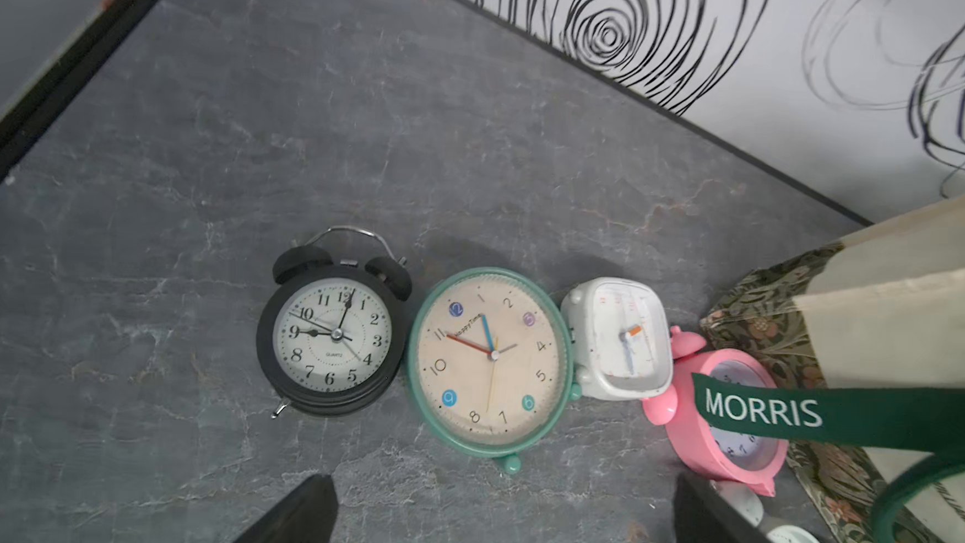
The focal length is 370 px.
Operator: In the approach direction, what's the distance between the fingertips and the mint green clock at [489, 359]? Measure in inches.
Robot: 5.9 inches
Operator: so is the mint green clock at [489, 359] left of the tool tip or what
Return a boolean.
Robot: true
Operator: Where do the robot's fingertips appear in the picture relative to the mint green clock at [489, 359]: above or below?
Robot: below
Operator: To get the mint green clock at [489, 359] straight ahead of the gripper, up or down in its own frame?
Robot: down
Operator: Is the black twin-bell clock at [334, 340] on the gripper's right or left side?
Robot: left
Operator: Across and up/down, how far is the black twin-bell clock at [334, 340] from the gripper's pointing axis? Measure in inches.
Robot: left 4.1 inches; down 1.9 inches
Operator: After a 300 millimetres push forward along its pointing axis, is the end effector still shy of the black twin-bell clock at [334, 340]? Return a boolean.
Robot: false
